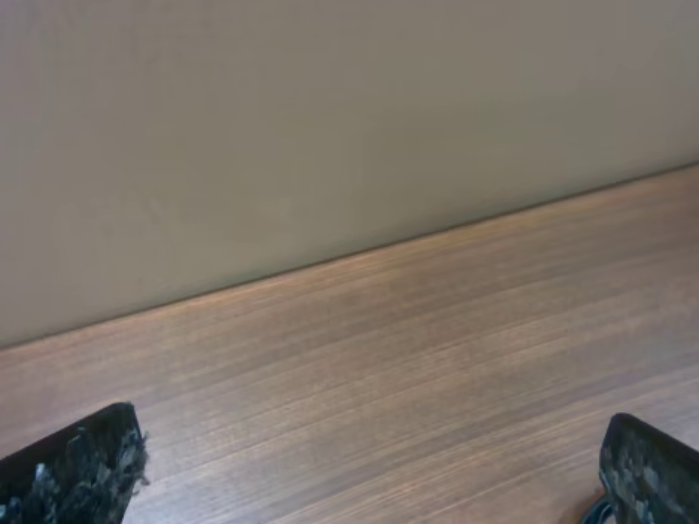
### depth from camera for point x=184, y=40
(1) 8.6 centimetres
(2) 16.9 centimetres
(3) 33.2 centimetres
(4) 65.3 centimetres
(3)

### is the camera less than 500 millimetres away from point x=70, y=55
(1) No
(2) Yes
(2)

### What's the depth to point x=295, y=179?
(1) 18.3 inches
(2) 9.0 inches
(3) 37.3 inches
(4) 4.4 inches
(1)

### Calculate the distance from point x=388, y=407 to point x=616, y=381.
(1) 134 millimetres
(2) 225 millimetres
(2)

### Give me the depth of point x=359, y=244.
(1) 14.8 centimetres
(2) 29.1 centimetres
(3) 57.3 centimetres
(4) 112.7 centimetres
(3)

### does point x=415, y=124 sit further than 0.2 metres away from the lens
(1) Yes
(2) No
(1)

